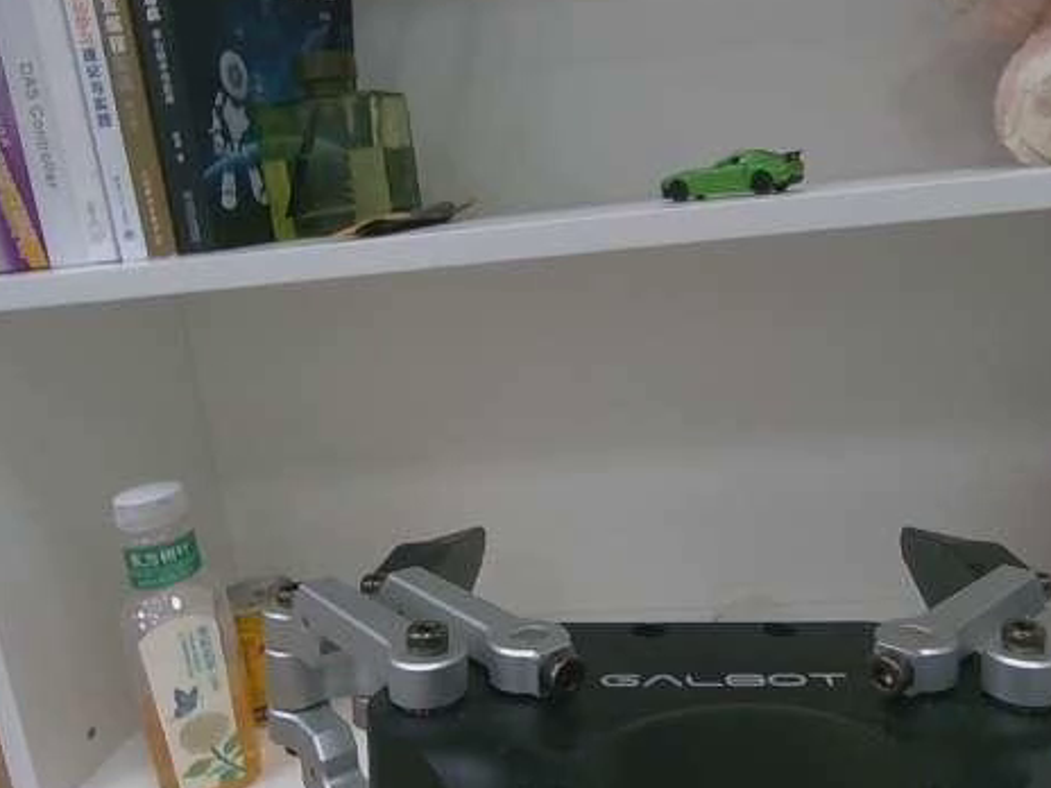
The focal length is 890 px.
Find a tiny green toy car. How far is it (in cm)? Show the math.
Position in the image: (753, 170)
Endpoints: (663, 181), (803, 167)
Apparent span = √((803 - 663)² + (181 - 167)²) = 141 px
Real span ≈ 7.8 cm
Distance = focal length · real span / apparent span = 890 · 7.8 / 141 = 49.2 cm
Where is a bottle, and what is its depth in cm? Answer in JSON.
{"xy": [200, 730], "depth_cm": 55.5}
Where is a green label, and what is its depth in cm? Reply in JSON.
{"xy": [155, 567], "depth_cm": 54.5}
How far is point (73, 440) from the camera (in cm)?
61.9
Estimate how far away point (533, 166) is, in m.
0.69
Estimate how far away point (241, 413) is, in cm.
76.3
